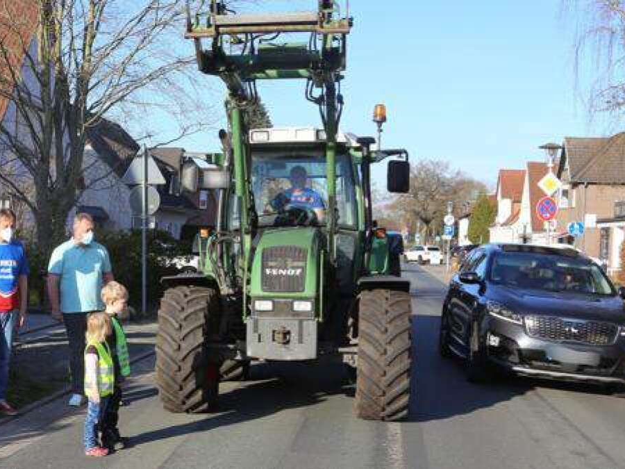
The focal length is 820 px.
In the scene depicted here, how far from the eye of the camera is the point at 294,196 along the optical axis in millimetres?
8527

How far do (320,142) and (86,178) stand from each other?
1977 cm

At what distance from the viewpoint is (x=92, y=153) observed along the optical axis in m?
30.6

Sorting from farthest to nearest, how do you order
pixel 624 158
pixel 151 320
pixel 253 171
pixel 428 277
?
pixel 428 277 → pixel 624 158 → pixel 151 320 → pixel 253 171

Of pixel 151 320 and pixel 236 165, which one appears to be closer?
pixel 236 165

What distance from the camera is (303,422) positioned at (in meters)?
7.30

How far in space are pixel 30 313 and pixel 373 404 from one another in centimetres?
1002

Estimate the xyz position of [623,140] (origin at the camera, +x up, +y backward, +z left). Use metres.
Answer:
(2.12, -18.21, -6.97)

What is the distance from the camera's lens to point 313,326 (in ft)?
23.3

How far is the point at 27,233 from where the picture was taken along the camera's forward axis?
21.5m

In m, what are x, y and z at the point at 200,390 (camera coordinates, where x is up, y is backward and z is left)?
(-1.39, -7.26, 0.99)

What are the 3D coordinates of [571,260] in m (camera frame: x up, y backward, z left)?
(-0.34, -10.81, -3.45)

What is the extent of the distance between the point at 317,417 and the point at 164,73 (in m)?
11.0

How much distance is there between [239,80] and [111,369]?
290cm

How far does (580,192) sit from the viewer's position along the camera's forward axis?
5406 centimetres

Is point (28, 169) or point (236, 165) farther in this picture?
point (28, 169)

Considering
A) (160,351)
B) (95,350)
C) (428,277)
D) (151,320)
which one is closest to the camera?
(95,350)

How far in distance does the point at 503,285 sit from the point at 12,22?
433 inches

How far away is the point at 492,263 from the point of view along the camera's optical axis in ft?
35.6

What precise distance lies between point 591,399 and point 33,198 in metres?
17.2

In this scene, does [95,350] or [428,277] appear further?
[428,277]

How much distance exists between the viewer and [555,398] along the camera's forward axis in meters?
9.05

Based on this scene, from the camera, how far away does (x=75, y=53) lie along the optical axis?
16.6 metres
